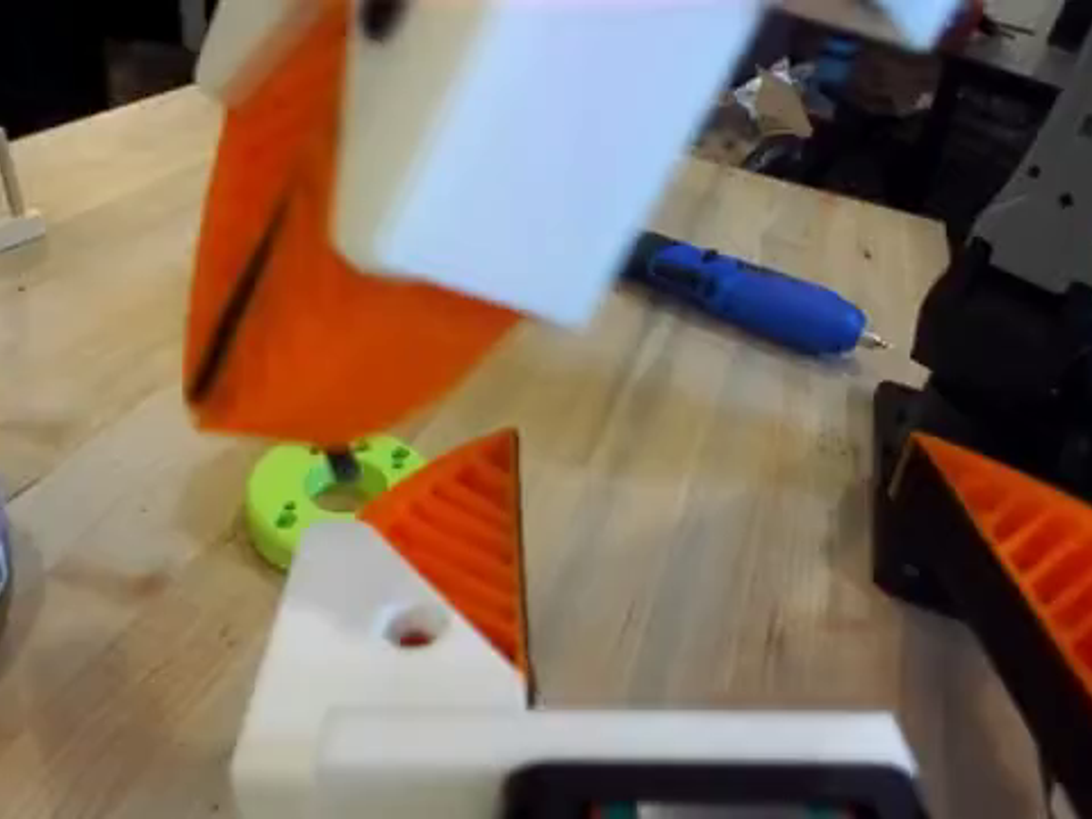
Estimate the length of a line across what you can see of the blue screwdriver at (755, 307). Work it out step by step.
Actual size ≈ 4.3 cm
Opposite edges: (747, 330), (769, 272)
Size in the image = √((769 - 747)² + (330 - 272)²) = 62 px
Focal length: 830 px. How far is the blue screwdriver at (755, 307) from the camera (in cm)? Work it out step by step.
Distance from the camera = focal length · actual size / size in the image = 830 · 4.3 / 62 = 57.6 cm
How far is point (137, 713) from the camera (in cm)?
29.8
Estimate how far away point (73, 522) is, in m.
0.366
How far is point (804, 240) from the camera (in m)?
0.771
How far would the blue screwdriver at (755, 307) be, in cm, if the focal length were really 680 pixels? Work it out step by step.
Distance from the camera = focal length · actual size / size in the image = 680 · 4.3 / 62 = 47.2 cm
